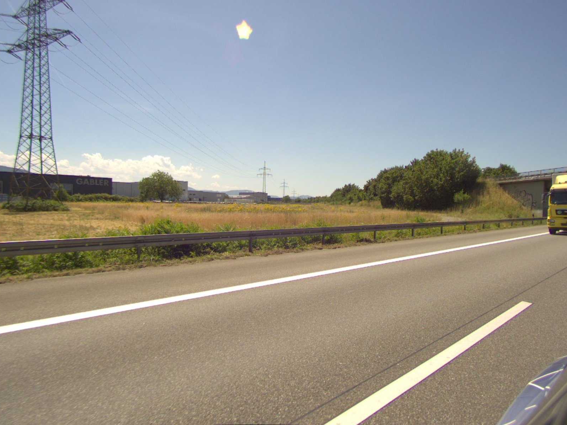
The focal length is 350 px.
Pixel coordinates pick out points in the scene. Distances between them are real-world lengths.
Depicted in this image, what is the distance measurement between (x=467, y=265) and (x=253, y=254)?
6.00m

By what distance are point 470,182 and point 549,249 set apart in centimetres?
6192

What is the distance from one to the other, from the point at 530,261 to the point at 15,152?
61.2m

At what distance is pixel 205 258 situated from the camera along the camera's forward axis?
1000cm

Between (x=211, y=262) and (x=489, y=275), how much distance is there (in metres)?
6.62

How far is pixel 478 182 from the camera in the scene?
70.2 m

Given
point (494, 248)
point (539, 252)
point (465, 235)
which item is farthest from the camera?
point (465, 235)

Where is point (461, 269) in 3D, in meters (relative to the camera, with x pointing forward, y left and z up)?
(8.89, -4.30, -1.33)

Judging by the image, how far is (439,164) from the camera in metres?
72.0

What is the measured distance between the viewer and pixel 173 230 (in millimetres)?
11880

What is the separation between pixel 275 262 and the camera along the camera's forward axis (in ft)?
31.6

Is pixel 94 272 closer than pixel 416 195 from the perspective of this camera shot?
Yes

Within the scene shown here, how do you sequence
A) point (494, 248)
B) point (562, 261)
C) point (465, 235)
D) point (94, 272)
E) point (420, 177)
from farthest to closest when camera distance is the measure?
1. point (420, 177)
2. point (465, 235)
3. point (494, 248)
4. point (562, 261)
5. point (94, 272)

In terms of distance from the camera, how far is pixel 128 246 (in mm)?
9351

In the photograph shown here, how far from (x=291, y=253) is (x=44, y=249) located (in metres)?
7.01

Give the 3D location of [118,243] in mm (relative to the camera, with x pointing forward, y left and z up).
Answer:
(8802, 4276, -769)

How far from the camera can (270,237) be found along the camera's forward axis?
1502cm

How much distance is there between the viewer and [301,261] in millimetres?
10064

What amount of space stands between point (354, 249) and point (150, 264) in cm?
735

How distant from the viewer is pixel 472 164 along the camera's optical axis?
6866 centimetres

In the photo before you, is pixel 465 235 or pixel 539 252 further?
pixel 465 235

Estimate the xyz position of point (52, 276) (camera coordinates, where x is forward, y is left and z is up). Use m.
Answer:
(7.26, 4.97, -1.33)

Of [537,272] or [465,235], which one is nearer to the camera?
[537,272]
